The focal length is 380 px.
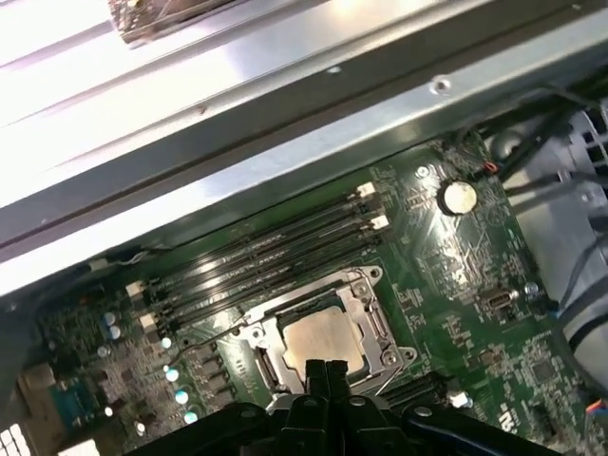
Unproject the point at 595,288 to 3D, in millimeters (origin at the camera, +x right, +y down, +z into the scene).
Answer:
(150, 29, 190)

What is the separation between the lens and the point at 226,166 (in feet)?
0.285

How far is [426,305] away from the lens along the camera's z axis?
236 millimetres

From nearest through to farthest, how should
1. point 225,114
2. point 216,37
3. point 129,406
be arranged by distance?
point 225,114, point 129,406, point 216,37

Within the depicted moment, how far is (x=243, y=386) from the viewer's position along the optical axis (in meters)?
0.235

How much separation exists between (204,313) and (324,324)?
7.4 centimetres

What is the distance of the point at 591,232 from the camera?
0.250m

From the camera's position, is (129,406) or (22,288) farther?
(129,406)

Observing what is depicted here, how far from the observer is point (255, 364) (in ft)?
0.770

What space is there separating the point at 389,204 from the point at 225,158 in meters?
0.166

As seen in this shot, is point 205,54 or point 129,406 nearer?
point 129,406

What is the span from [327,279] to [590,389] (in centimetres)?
17.8

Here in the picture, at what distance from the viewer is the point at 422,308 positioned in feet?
0.775

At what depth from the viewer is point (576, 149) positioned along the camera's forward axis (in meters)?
0.248

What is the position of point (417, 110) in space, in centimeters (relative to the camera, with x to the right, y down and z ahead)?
(2.7, -2.8, 8.8)

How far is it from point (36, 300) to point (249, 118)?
0.573ft

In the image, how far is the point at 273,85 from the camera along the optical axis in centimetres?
26.4

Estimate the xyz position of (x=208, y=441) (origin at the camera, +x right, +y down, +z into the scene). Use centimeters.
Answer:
(-2.5, 5.5, 9.8)

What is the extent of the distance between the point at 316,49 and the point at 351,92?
0.657ft

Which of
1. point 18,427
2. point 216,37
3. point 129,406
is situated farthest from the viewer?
point 216,37

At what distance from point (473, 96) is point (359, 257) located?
15.4 centimetres

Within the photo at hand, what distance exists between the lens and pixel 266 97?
8.6 centimetres

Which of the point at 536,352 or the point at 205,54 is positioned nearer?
the point at 536,352
